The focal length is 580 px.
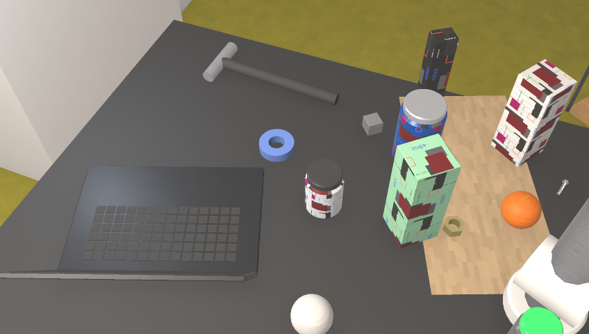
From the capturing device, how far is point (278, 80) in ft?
4.110

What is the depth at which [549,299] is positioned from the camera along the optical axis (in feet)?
2.778

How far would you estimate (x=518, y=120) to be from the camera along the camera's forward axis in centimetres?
106.7

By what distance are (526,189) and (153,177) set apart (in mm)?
705

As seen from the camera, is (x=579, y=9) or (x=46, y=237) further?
(x=579, y=9)

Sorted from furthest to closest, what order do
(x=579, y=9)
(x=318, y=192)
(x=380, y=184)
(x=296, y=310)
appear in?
(x=579, y=9) → (x=380, y=184) → (x=318, y=192) → (x=296, y=310)

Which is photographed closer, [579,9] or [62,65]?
[62,65]

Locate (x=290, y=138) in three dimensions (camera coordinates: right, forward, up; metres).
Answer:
(-0.008, 1.154, 0.056)

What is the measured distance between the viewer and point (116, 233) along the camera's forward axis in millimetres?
1029

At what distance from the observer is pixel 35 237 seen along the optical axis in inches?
40.97

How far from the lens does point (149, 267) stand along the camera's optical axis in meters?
0.988

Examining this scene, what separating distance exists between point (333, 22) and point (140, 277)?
190.3 centimetres

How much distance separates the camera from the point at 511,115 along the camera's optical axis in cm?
107.6

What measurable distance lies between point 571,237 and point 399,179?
0.261m

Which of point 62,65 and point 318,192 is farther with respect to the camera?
point 62,65

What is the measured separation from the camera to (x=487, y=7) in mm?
2535

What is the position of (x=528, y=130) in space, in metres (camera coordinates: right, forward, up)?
(0.425, 1.058, 0.066)

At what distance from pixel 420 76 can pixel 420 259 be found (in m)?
0.385

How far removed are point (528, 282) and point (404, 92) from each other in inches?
20.73

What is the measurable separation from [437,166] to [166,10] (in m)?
1.601

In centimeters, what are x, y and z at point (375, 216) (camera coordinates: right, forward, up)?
(14.8, 106.1, -9.1)

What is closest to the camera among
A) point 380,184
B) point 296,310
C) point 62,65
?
point 296,310

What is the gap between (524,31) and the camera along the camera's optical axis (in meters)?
2.432
